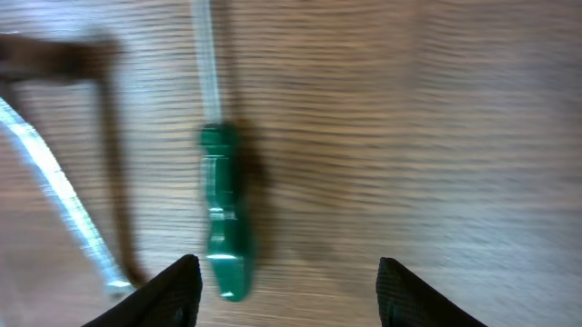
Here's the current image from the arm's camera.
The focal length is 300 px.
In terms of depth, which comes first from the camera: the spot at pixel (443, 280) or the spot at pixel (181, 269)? That's the spot at pixel (181, 269).
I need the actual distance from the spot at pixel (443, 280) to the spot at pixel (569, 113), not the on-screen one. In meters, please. I'd say 0.077 m.
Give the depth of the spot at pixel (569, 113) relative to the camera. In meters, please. 0.097 m, roughly.
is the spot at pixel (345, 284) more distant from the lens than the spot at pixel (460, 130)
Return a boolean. true
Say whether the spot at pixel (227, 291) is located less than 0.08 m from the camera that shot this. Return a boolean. false
